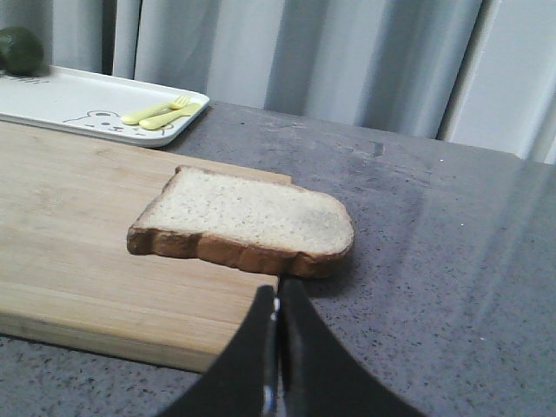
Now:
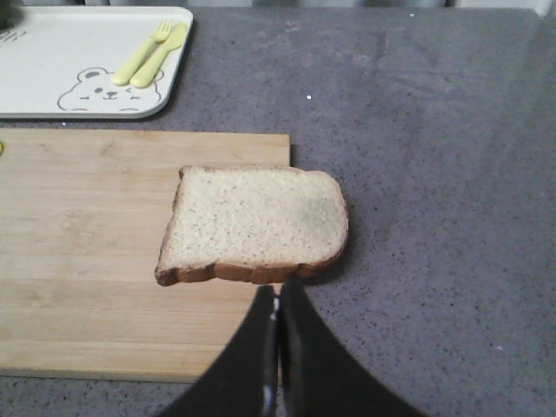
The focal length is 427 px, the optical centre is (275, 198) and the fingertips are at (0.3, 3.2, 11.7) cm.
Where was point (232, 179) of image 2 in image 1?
[231, 182]
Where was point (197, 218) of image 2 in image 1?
[188, 200]
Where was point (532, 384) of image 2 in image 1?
out of view
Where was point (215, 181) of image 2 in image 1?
[213, 180]
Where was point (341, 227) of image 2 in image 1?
[346, 234]
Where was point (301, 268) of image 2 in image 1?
[300, 258]
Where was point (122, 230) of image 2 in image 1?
[98, 205]
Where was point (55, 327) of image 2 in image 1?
out of view
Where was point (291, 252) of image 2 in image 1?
[290, 242]
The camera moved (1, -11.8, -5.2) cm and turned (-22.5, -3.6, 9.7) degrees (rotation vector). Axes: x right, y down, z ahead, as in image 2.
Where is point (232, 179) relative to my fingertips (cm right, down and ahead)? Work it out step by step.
Same point in image 1: (231, 182)
Lens distortion: small
With the camera's turn undone = (231, 182) rotated by (22.5, 3.6, -9.7) degrees = (238, 10)
Parallax in y = 10 - 179 = -169 px
Pixels from centre = 10 - 198 = -188 px
Depth = (focal length * move down - pixels from centre * move ahead) / parallax = (427 * (-11.8) - (-188) * (-5.2)) / (-169) = (-5038.6 - 977.6) / (-169) = -6016.2 / (-169) = 35.6 cm
Right of the camera = (x - centre x) * depth / focal length = (232 - 275) * 35.6 / 427 = -3.6 cm
Down from the camera = (y - centre y) * depth / focal length = (179 - 198) * 35.6 / 427 = -1.6 cm
Offset = (right, down, depth) - fingertips = (-3.6, -1.6, 35.6) - (0.3, 3.2, 11.7) = (-3.9, -4.8, 23.9) cm
Between the fingers? no
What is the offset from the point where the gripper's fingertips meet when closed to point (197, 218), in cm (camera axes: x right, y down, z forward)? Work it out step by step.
Same point in image 1: (188, 200)
Lens distortion: small
With the camera's turn undone = (188, 200) rotated by (22.5, 3.6, -9.7) degrees = (197, 39)
Parallax in y = 39 - 218 = -179 px
Pixels from centre = 39 - 198 = -159 px
Depth = (focal length * move down - pixels from centre * move ahead) / parallax = (427 * (-11.8) - (-159) * (-5.2)) / (-179) = (-5038.6 - 826.8) / (-179) = -5865.4 / (-179) = 32.8 cm
Right of the camera = (x - centre x) * depth / focal length = (197 - 275) * 32.8 / 427 = -6.0 cm
Down from the camera = (y - centre y) * depth / focal length = (218 - 198) * 32.8 / 427 = 1.5 cm
Offset = (right, down, depth) - fingertips = (-6.0, 1.5, 32.8) - (0.3, 3.2, 11.7) = (-6.3, -1.7, 21.1) cm
Between the fingers? no
